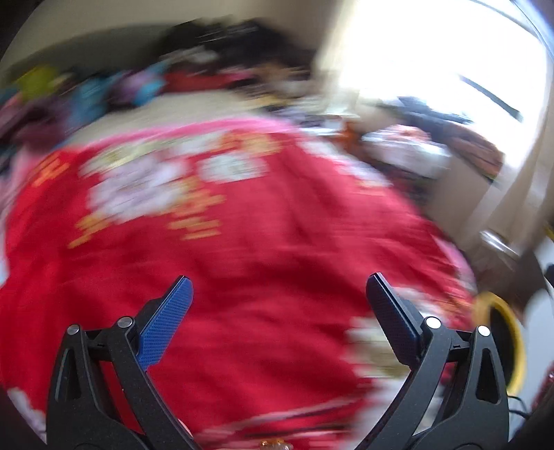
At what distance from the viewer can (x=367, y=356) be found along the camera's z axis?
0.177 m

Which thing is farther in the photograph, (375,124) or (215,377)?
(375,124)

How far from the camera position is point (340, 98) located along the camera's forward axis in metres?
1.499

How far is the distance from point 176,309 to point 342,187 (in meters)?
0.389

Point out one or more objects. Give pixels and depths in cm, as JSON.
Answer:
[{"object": "red flowered blanket", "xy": [242, 249], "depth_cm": 24.7}]

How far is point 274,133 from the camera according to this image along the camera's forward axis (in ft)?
1.907

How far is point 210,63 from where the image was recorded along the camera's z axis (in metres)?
1.145

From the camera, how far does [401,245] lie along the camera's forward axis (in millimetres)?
335

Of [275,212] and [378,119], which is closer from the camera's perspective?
[275,212]

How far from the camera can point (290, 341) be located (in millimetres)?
178

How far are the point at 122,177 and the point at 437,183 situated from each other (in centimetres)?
172.5

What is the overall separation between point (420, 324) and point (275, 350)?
143 millimetres

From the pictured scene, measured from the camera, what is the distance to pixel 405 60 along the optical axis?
1.240 meters

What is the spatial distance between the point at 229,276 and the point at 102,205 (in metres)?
0.228

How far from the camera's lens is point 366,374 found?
0.532 ft

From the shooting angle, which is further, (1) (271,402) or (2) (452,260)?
(2) (452,260)

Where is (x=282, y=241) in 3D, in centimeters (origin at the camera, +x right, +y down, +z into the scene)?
(0.7, 2.6, 27.2)

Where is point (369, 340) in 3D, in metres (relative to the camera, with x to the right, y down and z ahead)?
(0.100, 0.129, 0.187)
